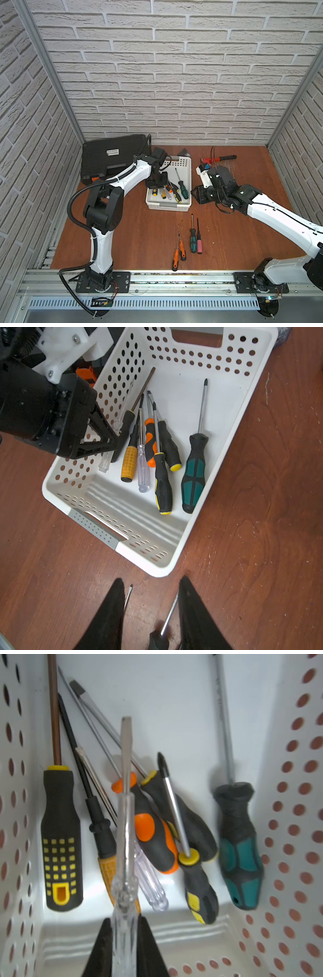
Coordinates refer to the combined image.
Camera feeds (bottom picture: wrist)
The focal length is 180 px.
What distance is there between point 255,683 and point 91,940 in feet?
0.813

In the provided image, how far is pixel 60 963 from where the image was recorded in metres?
0.147

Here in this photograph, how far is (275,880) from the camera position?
0.169 metres

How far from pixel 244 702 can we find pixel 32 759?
168 millimetres

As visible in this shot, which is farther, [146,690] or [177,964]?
[177,964]

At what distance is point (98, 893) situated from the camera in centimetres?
15.0

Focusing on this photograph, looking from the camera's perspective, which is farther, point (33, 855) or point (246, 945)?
point (246, 945)

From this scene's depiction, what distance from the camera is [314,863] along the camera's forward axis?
0.148 m

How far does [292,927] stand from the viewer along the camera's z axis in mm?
158

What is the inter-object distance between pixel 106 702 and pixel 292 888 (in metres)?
0.188

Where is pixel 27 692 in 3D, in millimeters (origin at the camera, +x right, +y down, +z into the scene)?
(-82, -72, 99)

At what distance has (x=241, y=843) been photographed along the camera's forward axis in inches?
6.31

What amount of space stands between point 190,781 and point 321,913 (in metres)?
0.122

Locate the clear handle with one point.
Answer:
(124, 849)

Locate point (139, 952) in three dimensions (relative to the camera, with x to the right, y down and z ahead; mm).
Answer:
(-9, 50, 69)

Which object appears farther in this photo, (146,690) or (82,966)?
(82,966)

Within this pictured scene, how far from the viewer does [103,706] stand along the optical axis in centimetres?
12.2

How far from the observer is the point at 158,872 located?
17.1 centimetres
